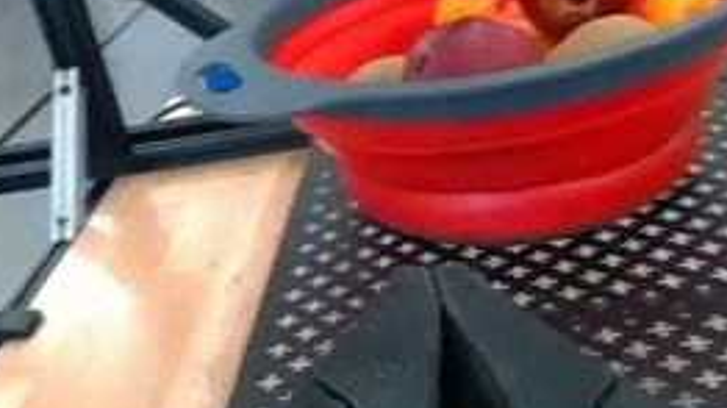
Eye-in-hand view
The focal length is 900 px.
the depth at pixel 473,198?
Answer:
29.5 cm
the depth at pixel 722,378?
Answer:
24.8 cm
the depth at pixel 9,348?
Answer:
59.3 cm
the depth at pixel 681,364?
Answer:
25.6 cm
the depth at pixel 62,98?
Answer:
75.6 cm
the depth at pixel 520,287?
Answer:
29.6 cm
